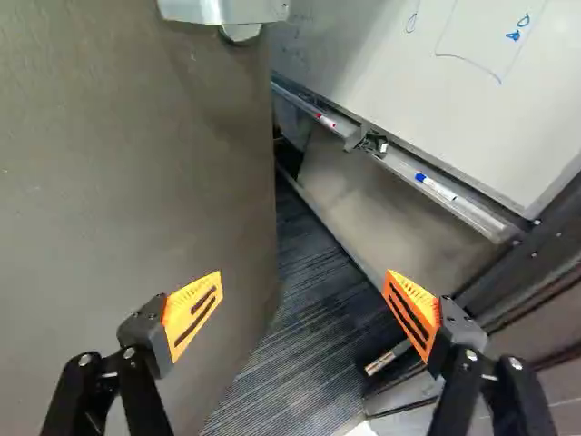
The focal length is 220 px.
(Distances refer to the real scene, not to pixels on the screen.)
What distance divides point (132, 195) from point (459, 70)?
68.1 cm

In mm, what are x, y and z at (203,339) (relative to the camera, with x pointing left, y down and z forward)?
(217, 260, 499)

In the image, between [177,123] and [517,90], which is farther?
[517,90]

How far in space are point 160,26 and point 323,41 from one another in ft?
2.738

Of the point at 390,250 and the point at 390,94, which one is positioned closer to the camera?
the point at 390,94

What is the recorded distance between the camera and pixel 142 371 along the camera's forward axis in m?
0.095

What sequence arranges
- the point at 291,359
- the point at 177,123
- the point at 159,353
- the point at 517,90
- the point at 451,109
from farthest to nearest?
the point at 291,359, the point at 451,109, the point at 517,90, the point at 177,123, the point at 159,353

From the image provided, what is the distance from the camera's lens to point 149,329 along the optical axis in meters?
0.108

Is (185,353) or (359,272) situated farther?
(359,272)

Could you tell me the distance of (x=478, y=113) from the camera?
0.476m

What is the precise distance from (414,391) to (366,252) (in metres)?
0.696

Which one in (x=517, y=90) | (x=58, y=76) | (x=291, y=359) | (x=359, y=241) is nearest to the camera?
(x=58, y=76)

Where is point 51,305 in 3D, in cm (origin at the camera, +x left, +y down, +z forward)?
(24.1, 7.7, 20.4)

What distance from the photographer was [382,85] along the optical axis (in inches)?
25.92

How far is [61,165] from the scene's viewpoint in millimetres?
176

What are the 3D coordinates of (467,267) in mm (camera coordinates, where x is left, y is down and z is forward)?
(-584, 140, 737)

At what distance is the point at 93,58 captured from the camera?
169 millimetres

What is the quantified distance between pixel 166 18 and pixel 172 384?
1.991ft

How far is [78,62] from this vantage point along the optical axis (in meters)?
0.161

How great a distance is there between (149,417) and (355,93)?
0.910 metres

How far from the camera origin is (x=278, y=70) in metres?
1.195

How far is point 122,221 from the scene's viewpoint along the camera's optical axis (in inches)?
9.42

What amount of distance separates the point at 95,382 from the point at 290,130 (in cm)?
205.0
